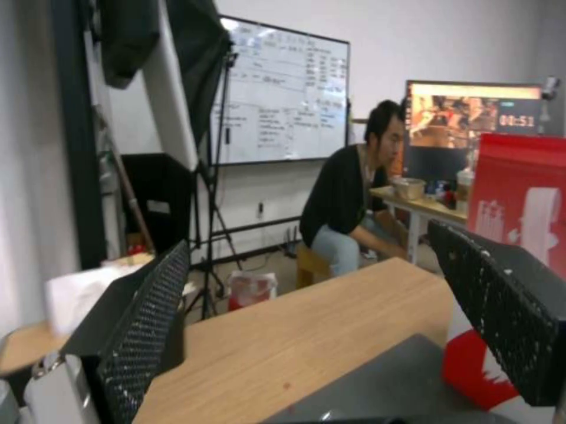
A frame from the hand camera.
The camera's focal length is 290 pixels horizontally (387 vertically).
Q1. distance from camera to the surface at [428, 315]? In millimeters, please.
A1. around 617 millimeters

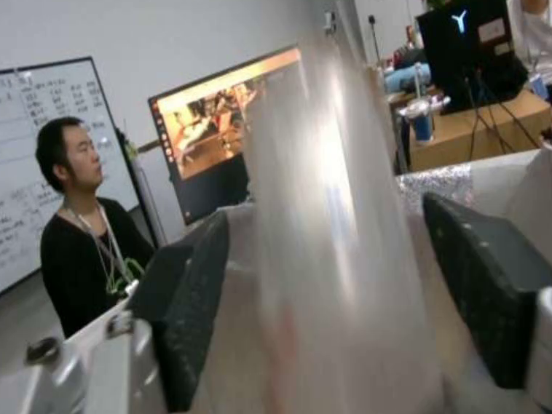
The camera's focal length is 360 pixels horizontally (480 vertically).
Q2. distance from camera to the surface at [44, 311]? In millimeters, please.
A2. around 2263 millimeters

